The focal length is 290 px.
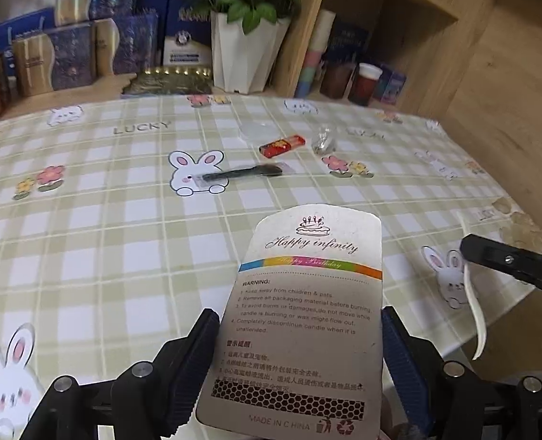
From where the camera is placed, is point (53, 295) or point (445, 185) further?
point (445, 185)

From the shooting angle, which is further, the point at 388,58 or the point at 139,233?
the point at 388,58

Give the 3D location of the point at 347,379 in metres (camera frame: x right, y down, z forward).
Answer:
(0.025, 0.054, 0.087)

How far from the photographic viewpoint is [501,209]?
473mm

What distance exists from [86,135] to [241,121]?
257 mm

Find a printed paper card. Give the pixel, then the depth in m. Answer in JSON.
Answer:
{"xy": [313, 290], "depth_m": 0.115}

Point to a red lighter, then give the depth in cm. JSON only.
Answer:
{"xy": [282, 145], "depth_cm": 42.3}

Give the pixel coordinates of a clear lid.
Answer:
[258, 131]

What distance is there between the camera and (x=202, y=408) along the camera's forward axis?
86 millimetres

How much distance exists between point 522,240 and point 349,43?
79.6 cm

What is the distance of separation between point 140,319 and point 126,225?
0.11m

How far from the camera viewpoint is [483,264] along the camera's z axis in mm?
155

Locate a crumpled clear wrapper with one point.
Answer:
(325,143)

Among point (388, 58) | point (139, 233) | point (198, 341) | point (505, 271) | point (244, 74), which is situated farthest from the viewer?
point (388, 58)

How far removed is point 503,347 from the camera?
0.61 meters

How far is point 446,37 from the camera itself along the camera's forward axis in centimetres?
59.9

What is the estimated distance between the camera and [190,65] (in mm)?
741

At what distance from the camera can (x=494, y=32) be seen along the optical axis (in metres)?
0.53

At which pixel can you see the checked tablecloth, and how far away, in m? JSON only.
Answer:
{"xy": [60, 252], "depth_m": 0.235}

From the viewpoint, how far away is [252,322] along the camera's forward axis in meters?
0.11

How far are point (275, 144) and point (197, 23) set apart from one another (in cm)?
53.7

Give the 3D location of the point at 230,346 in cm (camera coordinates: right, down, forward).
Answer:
(-1.6, 4.8, 10.4)
